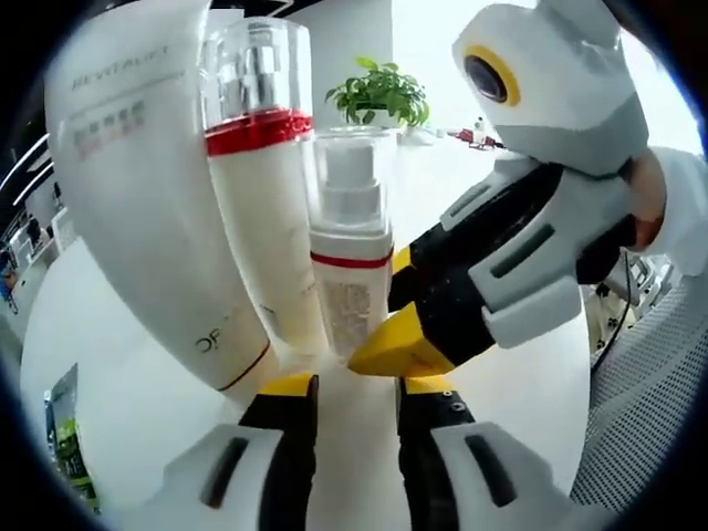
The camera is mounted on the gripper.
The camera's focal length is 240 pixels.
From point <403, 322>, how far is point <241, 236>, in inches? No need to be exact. Best guess: 3 in.
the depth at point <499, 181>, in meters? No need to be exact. Its depth is about 0.10 m.
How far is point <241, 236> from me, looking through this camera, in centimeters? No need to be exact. Roughly 8 cm from the viewpoint.
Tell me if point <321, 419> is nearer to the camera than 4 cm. nope
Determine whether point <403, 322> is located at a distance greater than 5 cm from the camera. yep
